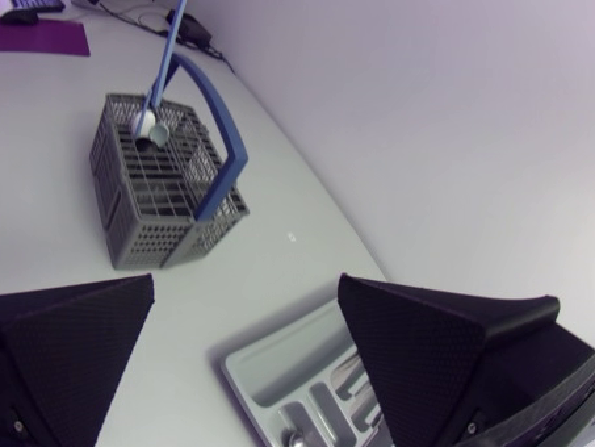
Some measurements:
Distance of pixel 151,193 from the lens?
[A] 11.0 in [B] 17.5 in
A
Depth to pixel 340,116, please.
[A] 51.9 in [B] 31.4 in
B
Depth estimate for pixel 205,335, please.
[A] 8.7 in [B] 13.8 in
B
